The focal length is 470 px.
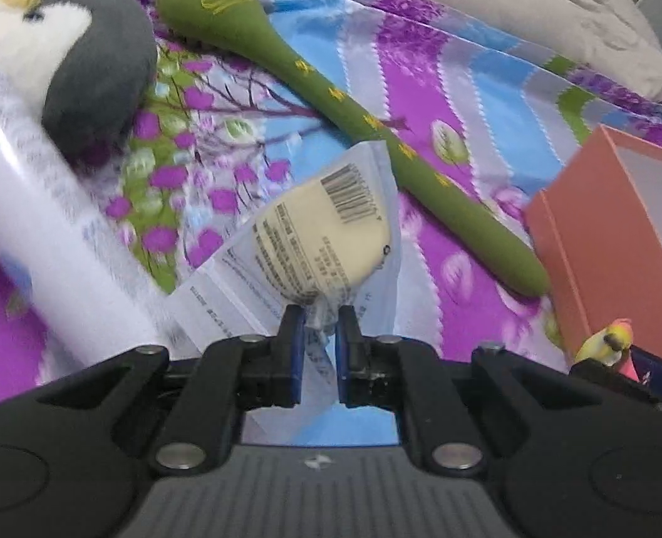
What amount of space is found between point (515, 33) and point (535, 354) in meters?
0.423

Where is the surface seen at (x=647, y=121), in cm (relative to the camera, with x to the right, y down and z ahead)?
(49.4, -21.0, 57.7)

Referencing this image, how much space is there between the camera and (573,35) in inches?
21.96

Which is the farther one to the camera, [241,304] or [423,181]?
[423,181]

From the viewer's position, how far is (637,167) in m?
0.375

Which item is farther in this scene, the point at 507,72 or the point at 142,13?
the point at 507,72

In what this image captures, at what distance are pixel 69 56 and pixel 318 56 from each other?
265 millimetres

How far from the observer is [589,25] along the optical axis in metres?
0.661

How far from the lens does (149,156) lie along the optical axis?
1.026 ft

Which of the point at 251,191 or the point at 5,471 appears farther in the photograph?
the point at 251,191

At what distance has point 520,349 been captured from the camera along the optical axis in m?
0.346

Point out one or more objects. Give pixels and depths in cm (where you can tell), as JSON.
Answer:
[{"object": "white tube", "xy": [34, 203], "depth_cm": 19.2}, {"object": "long green plush mallet", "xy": [359, 116], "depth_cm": 38.0}, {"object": "clear plastic packet", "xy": [322, 235]}]

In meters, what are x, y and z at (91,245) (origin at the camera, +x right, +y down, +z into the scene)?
(-0.116, -0.009, 0.206)

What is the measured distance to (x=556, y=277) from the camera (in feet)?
1.249

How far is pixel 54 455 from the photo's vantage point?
5.7 cm

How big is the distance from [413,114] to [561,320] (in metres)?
0.243

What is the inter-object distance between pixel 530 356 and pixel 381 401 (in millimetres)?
288

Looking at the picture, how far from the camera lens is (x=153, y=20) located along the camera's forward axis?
0.415 meters
